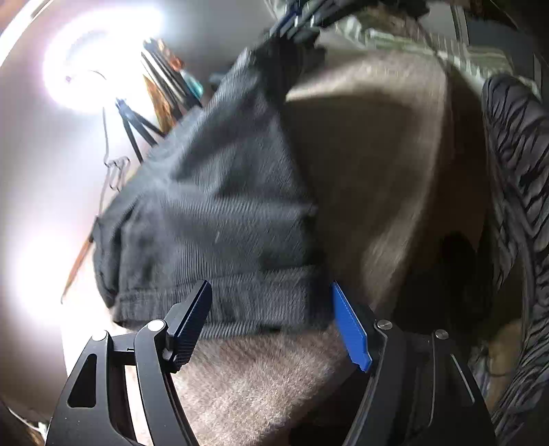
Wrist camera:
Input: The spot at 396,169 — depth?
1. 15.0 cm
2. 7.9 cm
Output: 1
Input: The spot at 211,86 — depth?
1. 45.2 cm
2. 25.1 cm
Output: 1
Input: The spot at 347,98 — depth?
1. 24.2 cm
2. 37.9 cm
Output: 1
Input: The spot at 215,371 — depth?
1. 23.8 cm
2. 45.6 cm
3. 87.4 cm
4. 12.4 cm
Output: 4
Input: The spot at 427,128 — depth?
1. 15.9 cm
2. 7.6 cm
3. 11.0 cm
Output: 1
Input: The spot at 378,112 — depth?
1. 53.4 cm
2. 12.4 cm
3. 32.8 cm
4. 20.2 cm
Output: 4
